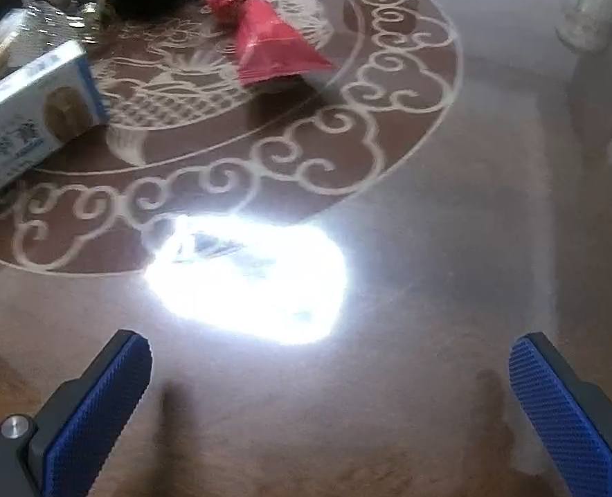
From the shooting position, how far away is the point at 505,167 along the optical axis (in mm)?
162

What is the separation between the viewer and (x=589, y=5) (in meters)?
0.249

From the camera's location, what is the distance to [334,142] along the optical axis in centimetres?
17.3

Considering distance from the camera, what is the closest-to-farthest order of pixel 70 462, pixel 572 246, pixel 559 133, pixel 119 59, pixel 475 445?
pixel 70 462 → pixel 475 445 → pixel 572 246 → pixel 559 133 → pixel 119 59

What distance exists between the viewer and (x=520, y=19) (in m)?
0.228

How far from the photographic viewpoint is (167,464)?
0.113 m

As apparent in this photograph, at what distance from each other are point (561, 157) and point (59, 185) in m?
0.229

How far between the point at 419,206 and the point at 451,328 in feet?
0.159

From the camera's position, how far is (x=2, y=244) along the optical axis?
0.514ft

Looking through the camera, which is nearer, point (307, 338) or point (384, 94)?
point (307, 338)

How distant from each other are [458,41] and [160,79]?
16.8cm

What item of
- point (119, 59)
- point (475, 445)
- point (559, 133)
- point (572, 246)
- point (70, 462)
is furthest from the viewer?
point (119, 59)

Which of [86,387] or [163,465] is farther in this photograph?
[163,465]

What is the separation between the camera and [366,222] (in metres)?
0.152

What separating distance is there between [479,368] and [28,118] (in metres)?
0.207

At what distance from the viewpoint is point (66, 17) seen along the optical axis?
0.638 feet

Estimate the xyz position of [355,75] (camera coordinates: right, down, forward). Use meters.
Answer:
(0.024, -0.085, 0.197)

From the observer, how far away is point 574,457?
7.0 cm

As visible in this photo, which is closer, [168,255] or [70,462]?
[70,462]

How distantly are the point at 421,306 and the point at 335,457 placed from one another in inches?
2.18

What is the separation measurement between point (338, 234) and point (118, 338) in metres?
0.082

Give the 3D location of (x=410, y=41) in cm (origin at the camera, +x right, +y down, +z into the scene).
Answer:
(5.8, -11.5, 21.2)

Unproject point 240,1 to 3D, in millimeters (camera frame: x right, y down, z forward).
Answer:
(-37, -134, 202)
